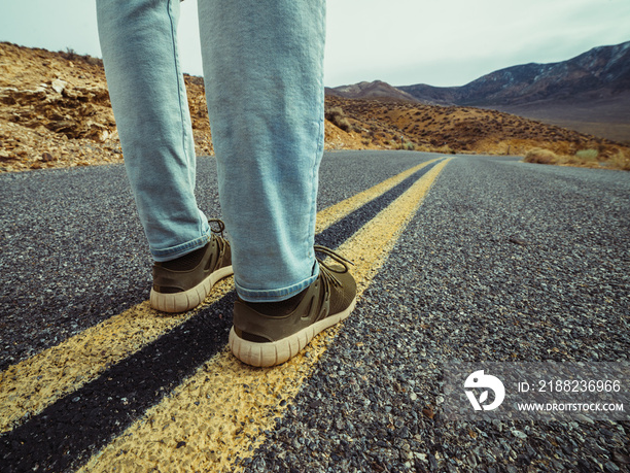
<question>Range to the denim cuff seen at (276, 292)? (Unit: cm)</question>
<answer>53.4cm</answer>
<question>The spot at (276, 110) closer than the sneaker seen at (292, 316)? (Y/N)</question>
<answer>Y</answer>
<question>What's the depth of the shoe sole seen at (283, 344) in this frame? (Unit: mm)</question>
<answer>534mm</answer>
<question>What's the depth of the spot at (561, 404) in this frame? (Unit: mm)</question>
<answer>465mm</answer>
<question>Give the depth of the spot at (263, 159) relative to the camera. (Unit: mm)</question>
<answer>458mm</answer>
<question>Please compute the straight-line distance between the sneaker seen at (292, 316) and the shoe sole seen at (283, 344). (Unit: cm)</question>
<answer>4.6cm</answer>
